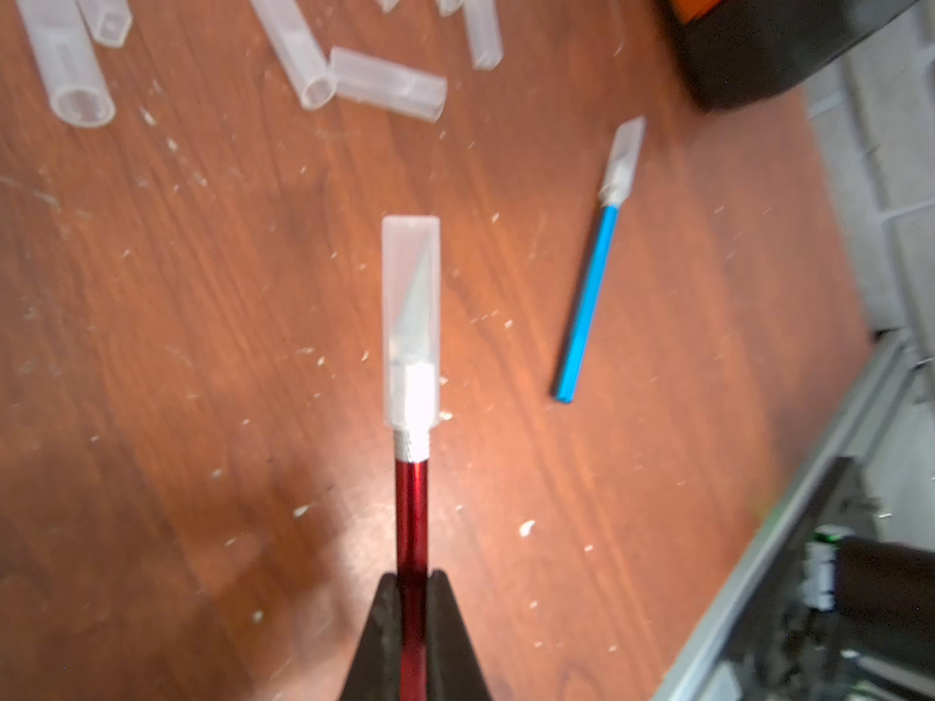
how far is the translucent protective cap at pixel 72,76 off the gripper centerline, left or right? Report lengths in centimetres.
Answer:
left by 8.8cm
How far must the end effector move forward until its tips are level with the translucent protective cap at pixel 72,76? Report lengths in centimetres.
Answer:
5.9cm
